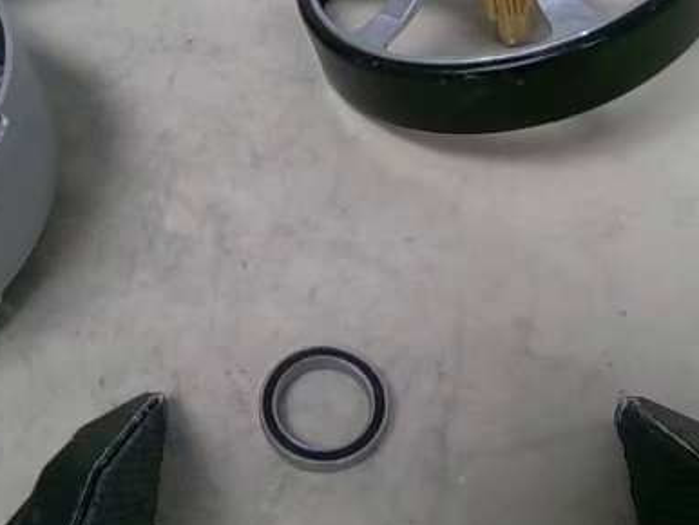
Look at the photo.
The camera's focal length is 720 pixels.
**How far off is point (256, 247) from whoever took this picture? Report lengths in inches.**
5.0 in

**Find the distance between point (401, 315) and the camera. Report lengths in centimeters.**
11.7 cm

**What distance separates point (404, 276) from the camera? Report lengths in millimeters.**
122 mm

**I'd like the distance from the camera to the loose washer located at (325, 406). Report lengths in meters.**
0.108 m

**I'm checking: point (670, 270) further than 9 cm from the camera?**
yes

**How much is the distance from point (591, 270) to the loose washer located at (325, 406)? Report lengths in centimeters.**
5.0 cm

